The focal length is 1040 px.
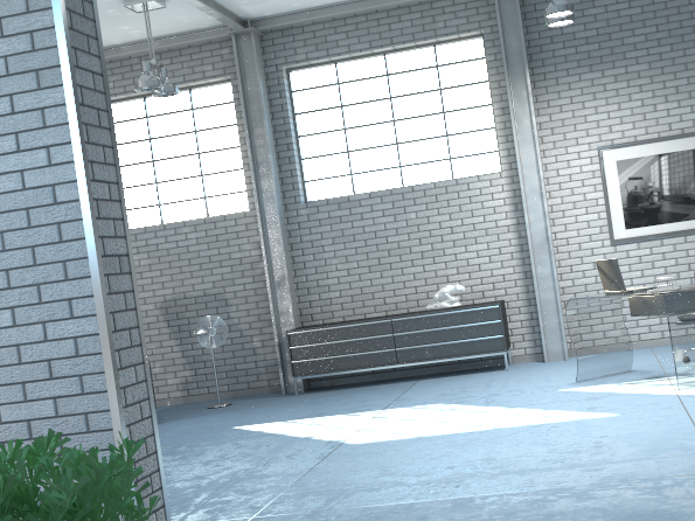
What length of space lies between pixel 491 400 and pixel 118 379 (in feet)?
16.2

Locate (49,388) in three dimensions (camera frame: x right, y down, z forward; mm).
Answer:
(-1118, 482, 3954)

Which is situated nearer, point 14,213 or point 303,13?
point 14,213

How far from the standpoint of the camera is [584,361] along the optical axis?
8.64 m

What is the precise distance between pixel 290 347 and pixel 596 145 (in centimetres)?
378

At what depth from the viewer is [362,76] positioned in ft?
37.1

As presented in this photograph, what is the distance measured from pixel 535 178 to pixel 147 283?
14.6 feet

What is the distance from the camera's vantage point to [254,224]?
11.4 m

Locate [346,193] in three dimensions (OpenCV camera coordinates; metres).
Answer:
(-0.01, -0.73, 11.37)

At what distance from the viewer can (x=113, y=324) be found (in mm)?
3955

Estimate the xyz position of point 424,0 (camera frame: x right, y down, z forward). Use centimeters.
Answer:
(82, -274, 1093)

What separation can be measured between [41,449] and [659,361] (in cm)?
917

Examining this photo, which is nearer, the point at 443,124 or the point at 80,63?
the point at 80,63

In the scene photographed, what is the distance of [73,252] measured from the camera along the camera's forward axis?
12.9 ft

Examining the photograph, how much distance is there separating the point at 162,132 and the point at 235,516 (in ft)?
23.4

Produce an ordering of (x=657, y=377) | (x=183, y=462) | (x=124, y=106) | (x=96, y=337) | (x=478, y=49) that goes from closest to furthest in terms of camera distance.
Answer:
(x=96, y=337) < (x=183, y=462) < (x=657, y=377) < (x=478, y=49) < (x=124, y=106)

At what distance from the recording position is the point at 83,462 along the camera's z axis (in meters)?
0.62

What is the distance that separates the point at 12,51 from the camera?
3958 millimetres

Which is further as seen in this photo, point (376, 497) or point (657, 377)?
point (657, 377)

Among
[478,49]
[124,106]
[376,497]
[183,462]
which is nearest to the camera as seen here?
[376,497]

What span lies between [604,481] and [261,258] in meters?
6.88

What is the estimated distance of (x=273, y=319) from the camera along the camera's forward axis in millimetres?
11072

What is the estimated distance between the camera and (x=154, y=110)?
38.9ft
